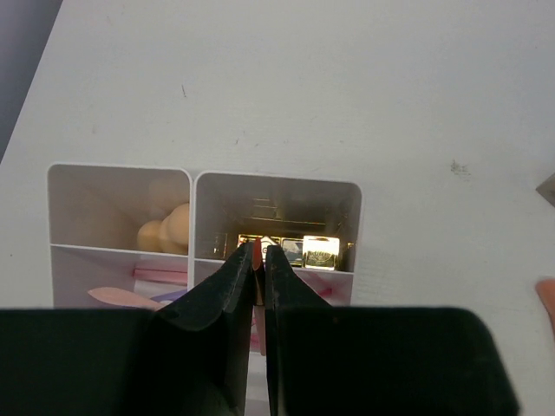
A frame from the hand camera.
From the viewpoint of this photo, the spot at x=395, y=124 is 0.335 m away.
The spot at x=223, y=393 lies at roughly 0.085 m from the camera.
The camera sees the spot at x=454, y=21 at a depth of 0.364 m.
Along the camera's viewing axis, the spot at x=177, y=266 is 0.254 m out.
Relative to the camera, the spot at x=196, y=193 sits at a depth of 0.191 m.
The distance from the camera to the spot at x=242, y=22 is 0.393 m.
